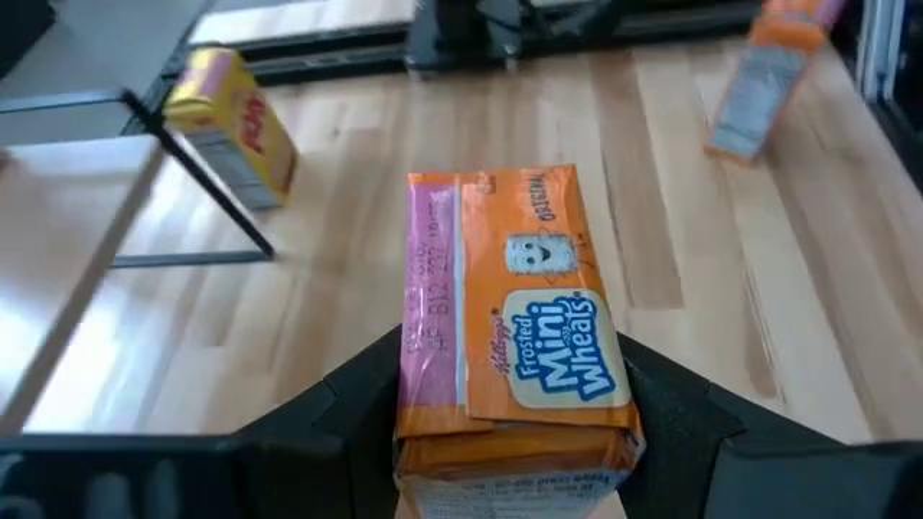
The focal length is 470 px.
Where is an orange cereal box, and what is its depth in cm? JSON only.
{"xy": [521, 434], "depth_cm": 7.5}
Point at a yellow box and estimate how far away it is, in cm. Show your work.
Location: (219, 110)
Endpoints: (186, 71), (291, 182)
Size in the image = √((291 - 186)² + (182 - 71)²) = 153 px
Physical size ≈ 12.8 cm
Distance = focal length · physical size / size in the image = 470 · 12.8 / 153 = 39.3 cm
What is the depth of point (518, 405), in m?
0.075
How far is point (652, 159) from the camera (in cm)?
41.2
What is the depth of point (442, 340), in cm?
8.4
